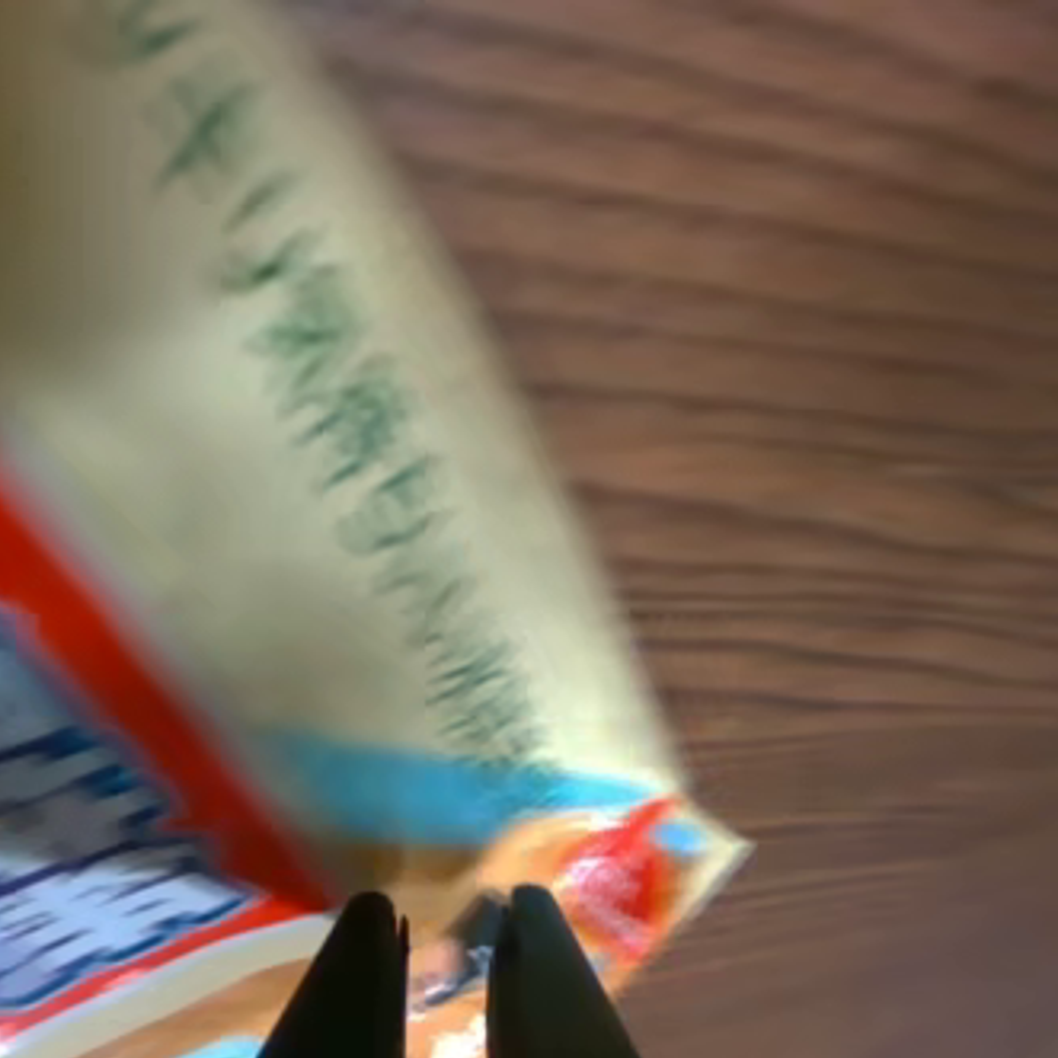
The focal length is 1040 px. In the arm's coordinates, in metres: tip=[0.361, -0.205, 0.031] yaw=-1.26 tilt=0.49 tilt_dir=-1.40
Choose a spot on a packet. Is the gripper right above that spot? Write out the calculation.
Packet: pixel (11, 628)
Where the gripper would land: (272, 718)
Error right in the picture ≈ -0.026 m
Error up in the picture ≈ 0.019 m
Picture right, in the arm's axes = (cos(yaw), sin(yaw)) = (cos(-1.26), sin(-1.26)) = (0.306, -0.952)
Picture up, in the arm's axes = (-sin(yaw), cos(yaw)) = (0.952, 0.306)
Move = error right * picture right + error up * picture up = -0.026 * (0.306, -0.952) + 0.019 * (0.952, 0.306) = (0.010, 0.031) m
New position = tip + move = (0.361, -0.205) + (0.010, 0.031) = (0.371, -0.174) m
Distance to move = sqrt(0.010^2 + 0.031^2) = 0.033 m
Lined up (within 0.02 m)? 0.033 >= 0.02, so no
